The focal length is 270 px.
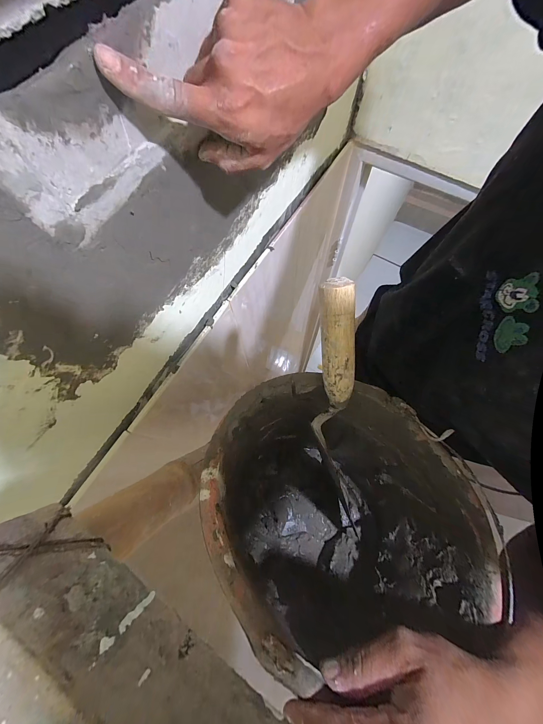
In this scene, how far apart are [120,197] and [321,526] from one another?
0.47 m

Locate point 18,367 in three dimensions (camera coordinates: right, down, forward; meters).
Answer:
(-0.204, 0.004, 0.213)

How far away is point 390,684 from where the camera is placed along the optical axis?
0.552 feet

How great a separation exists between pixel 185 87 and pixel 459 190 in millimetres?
624

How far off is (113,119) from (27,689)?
1.029 ft

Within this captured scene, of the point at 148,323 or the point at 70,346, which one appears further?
the point at 148,323

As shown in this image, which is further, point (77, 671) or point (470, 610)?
point (470, 610)

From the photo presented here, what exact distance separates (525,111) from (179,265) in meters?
0.61

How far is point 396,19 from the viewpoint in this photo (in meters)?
0.21

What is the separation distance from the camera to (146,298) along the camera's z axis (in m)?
0.30

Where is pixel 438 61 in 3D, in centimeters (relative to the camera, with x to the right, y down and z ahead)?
(27.6, -49.6, 43.9)

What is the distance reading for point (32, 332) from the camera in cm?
21.0

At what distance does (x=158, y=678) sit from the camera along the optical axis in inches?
4.49

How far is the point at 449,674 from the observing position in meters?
0.17

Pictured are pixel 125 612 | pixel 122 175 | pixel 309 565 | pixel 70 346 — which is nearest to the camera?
pixel 125 612

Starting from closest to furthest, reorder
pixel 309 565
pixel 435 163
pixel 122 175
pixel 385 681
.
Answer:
pixel 385 681
pixel 122 175
pixel 309 565
pixel 435 163

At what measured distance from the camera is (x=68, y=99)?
0.17 meters

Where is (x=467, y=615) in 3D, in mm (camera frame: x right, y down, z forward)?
(171, 221, 233)

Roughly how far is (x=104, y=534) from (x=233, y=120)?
33.6 centimetres

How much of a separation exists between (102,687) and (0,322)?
0.22m

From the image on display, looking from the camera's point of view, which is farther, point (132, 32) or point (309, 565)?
point (309, 565)

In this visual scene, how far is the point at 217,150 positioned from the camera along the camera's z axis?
243 mm

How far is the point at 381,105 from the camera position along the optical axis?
1.717 feet
